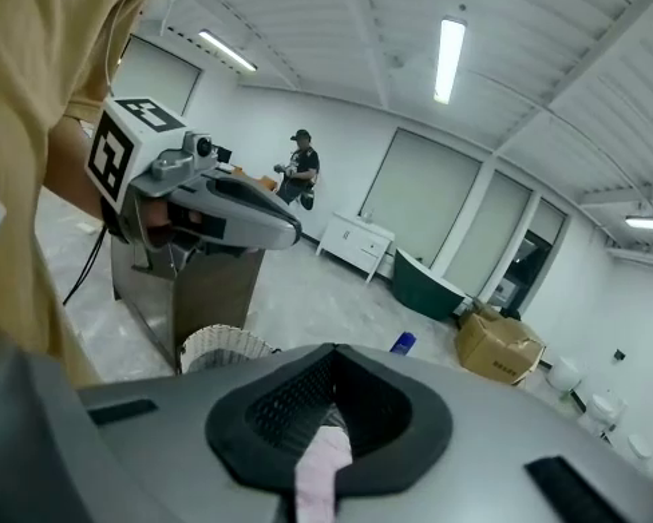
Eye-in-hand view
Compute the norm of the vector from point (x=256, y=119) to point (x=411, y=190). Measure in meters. About 3.75 m
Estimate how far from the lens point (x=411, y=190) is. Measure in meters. About 3.13 m
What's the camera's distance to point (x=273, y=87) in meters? About 3.48 m
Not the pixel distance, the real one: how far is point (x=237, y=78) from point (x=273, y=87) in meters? About 1.29 m
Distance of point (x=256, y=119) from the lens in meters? About 3.88 m
